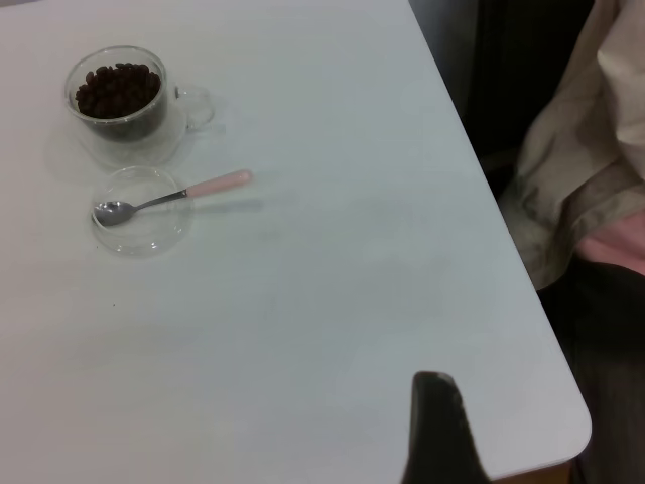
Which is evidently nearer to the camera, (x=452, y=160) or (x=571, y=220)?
(x=452, y=160)

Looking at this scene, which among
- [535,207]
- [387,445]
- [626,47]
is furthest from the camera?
[535,207]

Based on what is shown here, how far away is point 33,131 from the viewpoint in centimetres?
61.1

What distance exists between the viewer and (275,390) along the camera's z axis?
1.546 ft

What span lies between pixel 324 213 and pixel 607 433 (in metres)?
0.42

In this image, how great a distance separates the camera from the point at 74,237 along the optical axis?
0.55 metres

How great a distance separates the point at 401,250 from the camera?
53.0 cm

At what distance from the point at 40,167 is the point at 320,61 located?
29.8 cm

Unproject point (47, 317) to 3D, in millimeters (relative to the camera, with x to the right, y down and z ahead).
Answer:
(-222, 58, 510)

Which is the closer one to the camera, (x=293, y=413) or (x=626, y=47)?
(x=293, y=413)

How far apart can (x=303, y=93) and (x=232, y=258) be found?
0.20m

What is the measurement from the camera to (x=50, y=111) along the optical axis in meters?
0.62

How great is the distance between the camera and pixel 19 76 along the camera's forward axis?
649 millimetres

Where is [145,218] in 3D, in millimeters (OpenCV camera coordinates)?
(-155, -26, 555)

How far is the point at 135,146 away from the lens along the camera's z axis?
1.829 feet

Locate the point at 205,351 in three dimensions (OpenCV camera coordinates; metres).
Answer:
(-0.089, 0.083, 0.490)

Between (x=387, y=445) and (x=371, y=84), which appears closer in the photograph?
(x=387, y=445)

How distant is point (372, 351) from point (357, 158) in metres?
0.19

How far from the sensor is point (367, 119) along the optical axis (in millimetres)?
605

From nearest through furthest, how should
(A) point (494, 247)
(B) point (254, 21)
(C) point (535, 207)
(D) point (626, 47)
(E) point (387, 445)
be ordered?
(E) point (387, 445) < (A) point (494, 247) < (D) point (626, 47) < (B) point (254, 21) < (C) point (535, 207)

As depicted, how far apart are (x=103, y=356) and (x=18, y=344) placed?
7.2cm

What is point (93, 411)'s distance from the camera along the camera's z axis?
46.9cm

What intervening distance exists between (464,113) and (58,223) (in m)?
0.59
